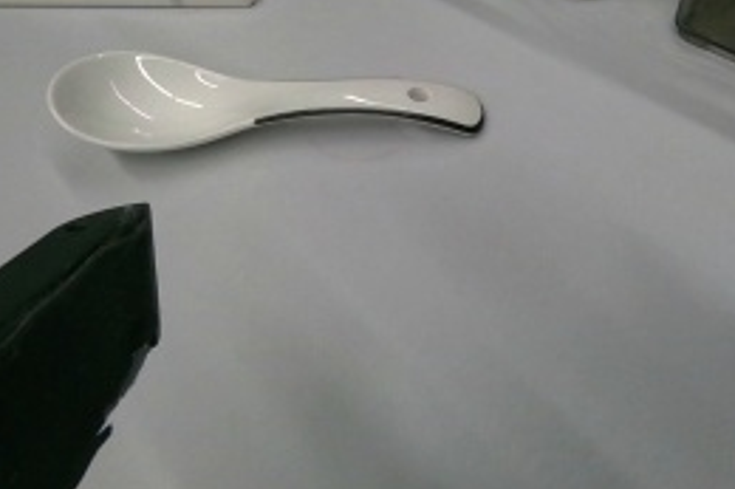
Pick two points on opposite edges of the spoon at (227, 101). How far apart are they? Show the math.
True size ≈ 13.1 cm
Opposite edges: (49, 101), (476, 101)
Size in the image = 476 - 49 = 427 px
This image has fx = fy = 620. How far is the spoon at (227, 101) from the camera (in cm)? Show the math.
Depth = focal length × true size / size in the image = 620 × 13.1 / 427 = 19.0 cm
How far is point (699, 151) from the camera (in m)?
0.166
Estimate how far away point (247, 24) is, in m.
0.240
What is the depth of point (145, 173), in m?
0.195
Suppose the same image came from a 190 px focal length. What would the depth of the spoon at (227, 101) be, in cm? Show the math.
Depth = focal length × true size / size in the image = 190 × 13.1 / 427 = 5.8 cm
